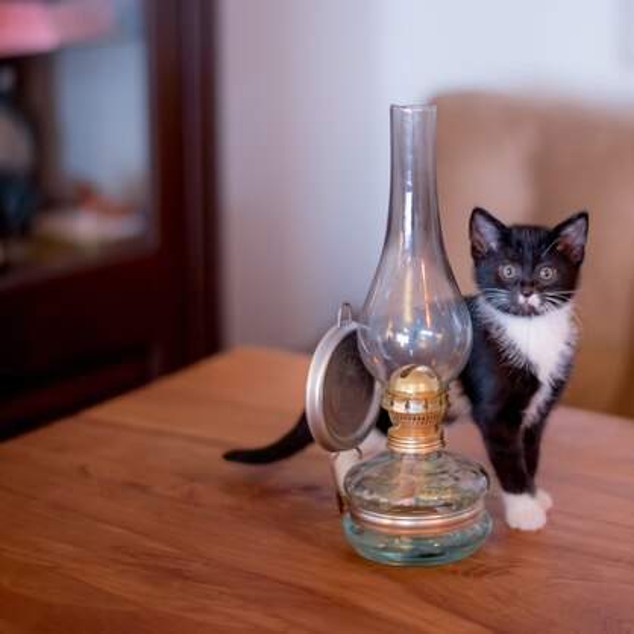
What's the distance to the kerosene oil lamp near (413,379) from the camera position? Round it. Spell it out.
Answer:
one hundred eighteen centimetres
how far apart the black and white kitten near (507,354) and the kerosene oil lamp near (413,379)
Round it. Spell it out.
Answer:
eight centimetres
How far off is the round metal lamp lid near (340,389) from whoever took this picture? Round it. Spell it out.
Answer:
one hundred twenty-two centimetres
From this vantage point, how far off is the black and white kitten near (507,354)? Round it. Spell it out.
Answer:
one hundred twenty-two centimetres
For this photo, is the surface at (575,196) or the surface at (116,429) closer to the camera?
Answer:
the surface at (116,429)
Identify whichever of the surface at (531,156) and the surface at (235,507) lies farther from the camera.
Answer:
the surface at (531,156)
